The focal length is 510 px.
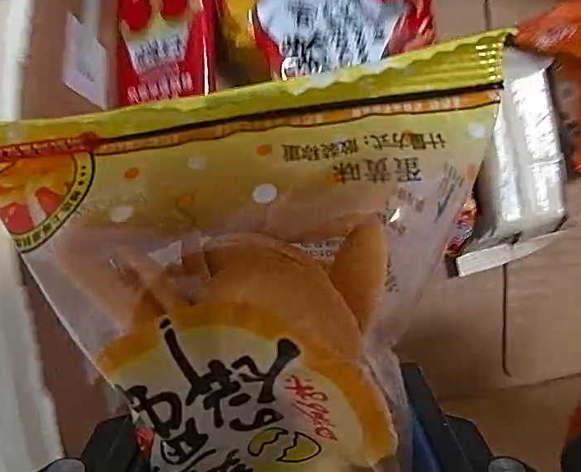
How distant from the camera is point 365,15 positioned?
19.4 centimetres

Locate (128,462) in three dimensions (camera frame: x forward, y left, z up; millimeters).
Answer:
(81, 29, -40)

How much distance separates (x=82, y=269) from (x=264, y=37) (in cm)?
14.0

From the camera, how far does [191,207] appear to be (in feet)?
0.248

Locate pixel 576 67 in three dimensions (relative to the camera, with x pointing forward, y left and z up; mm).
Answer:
(211, -141, 83)

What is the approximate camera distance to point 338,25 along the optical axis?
0.627 feet

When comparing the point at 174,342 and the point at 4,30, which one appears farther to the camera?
the point at 4,30

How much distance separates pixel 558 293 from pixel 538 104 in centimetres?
10.0

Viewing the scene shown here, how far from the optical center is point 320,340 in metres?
0.077

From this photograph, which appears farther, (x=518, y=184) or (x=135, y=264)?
(x=518, y=184)

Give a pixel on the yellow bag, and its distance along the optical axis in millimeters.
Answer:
[230, 259], 76 millimeters

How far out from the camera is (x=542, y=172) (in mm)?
208

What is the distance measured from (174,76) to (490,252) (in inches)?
6.39

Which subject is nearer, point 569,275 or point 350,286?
point 350,286

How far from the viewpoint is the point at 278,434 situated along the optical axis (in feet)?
0.281

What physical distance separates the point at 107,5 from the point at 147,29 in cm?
2.1

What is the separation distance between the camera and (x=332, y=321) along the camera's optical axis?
0.078 meters

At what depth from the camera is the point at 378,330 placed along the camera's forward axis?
8.2 centimetres
